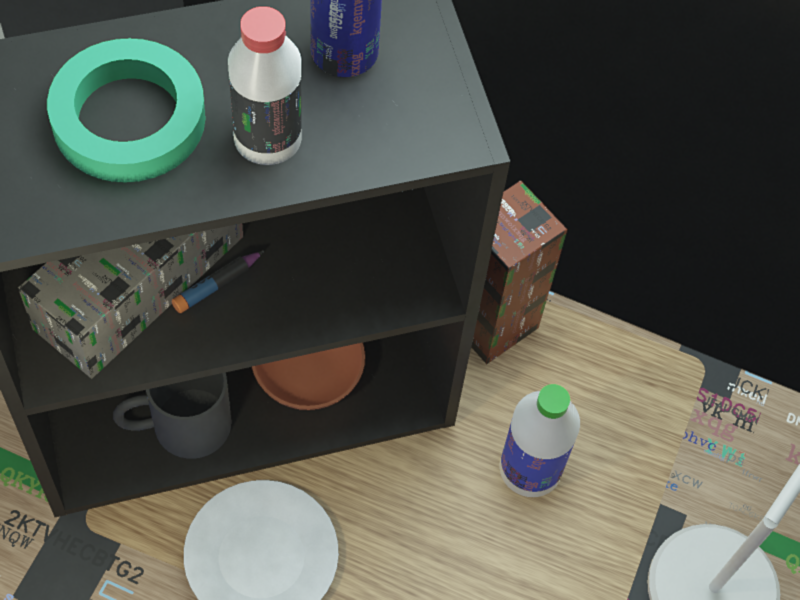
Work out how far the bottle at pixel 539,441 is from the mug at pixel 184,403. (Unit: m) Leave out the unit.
0.38
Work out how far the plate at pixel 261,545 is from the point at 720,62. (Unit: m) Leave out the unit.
0.76
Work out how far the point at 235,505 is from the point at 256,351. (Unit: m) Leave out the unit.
0.25
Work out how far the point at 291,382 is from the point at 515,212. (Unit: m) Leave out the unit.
0.30
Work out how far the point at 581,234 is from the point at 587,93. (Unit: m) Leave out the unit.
0.31
